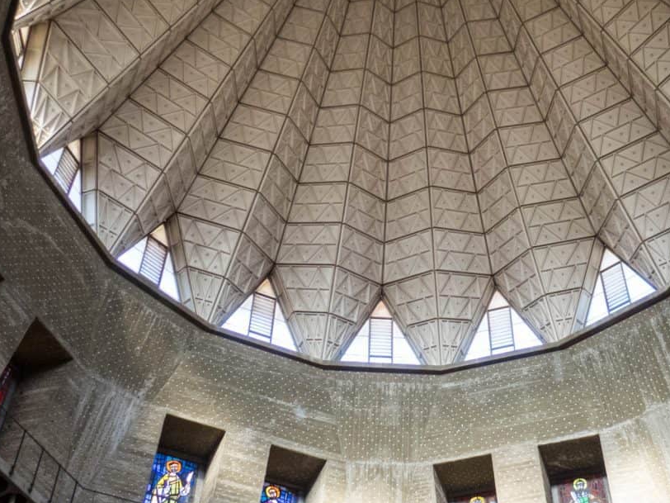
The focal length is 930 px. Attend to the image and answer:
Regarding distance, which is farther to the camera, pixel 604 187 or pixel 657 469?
pixel 604 187

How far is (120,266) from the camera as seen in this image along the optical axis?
2479cm

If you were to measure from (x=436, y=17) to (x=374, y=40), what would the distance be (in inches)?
83.3

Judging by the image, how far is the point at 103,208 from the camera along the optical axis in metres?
25.5

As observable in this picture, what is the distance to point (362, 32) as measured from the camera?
29.5 meters

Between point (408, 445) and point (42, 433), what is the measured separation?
402 inches

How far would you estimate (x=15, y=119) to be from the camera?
68.5 feet

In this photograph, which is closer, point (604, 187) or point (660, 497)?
point (660, 497)

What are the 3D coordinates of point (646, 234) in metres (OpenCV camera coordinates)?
(8.92, -0.50, 26.84)

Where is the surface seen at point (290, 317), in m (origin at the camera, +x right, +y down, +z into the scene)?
(-1.38, 2.06, 29.09)

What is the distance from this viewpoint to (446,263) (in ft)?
98.8

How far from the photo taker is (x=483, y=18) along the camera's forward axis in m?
29.0

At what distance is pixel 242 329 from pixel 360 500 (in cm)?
617

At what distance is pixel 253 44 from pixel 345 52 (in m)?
3.30

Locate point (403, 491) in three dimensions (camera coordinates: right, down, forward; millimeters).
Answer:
(1867, 6565, 25675)

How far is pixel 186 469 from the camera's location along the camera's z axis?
25.4 metres

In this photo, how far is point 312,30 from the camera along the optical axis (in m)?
28.8

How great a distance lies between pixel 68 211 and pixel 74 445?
225 inches

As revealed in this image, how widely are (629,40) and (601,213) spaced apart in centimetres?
521

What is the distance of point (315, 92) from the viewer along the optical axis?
29.5 metres
